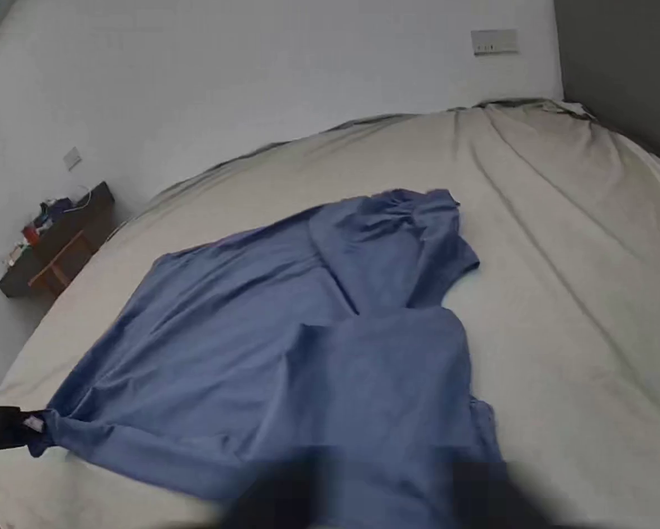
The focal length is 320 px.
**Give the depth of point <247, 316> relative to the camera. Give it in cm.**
I'd say 38.5 centimeters.

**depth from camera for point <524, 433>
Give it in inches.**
Depth: 7.0 inches.

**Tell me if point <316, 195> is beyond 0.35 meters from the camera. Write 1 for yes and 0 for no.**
1

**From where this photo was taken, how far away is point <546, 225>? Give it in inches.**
Looks like 14.1 inches.

